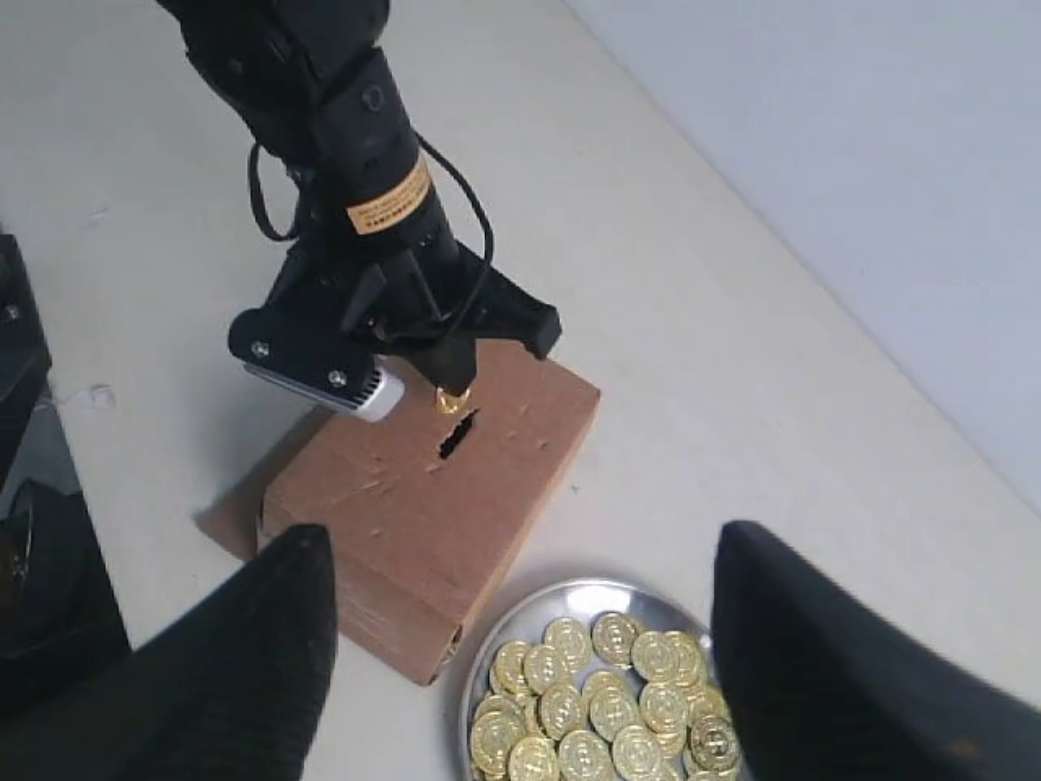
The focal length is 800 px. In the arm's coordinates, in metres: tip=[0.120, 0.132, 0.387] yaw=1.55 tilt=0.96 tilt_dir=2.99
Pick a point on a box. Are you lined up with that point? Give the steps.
Box: pixel (428, 497)
Spot straight below the gripper: below the image
Offset right in the image ≈ 0.015 m
Offset up in the image ≈ 0.157 m
Image right, in the arm's axes = (cos(yaw), sin(yaw)) = (cos(1.55), sin(1.55)) = (0.021, 1.000)
Image up, in the arm's axes = (-sin(yaw), cos(yaw)) = (-1.000, 0.021)
Move = offset right × image right + offset up × image up = 0.015 × (0.021, 1.000) + 0.157 × (-1.000, 0.021) = (-0.157, 0.018) m
Goal = tip + move = (0.120, 0.132) + (-0.157, 0.018) = (-0.037, 0.150) m
Length of the move = √((-0.157)² + 0.018²) = 0.158 m
Lined up (within 0.02 m)? 0.158 ≥ 0.02, so no
